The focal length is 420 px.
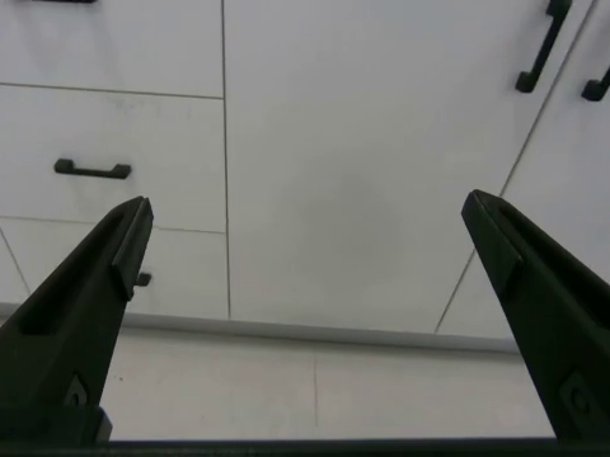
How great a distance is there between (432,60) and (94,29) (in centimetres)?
38.6

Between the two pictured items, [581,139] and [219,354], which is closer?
[581,139]

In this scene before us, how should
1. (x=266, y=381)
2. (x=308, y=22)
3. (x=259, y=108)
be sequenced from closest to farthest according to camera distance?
1. (x=308, y=22)
2. (x=259, y=108)
3. (x=266, y=381)

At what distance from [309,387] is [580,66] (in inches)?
25.10

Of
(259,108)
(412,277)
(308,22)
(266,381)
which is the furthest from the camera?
(266,381)

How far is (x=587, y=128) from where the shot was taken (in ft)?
1.747

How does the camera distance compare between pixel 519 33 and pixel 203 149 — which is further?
pixel 203 149

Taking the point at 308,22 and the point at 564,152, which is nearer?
the point at 308,22

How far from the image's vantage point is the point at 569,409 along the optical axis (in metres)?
0.088

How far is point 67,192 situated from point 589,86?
688 mm

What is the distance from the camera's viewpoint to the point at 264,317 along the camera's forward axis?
749 millimetres

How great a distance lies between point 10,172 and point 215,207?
0.299 meters

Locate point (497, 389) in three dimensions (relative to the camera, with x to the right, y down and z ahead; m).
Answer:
(0.374, 0.313, 0.828)

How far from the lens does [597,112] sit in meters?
0.520

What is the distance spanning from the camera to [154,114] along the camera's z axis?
0.521 meters

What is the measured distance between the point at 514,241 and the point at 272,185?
48.8 centimetres

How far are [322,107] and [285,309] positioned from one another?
37.0 centimetres

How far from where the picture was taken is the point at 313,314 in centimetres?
74.5

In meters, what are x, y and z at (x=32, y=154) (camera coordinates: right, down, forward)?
(-0.380, -0.104, 0.558)

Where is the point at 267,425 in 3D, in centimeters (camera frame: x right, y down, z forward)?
(-6.6, 34.5, 71.8)

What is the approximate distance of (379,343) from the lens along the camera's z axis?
2.844 ft

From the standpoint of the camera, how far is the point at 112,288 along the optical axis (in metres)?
0.099

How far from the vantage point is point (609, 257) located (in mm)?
664
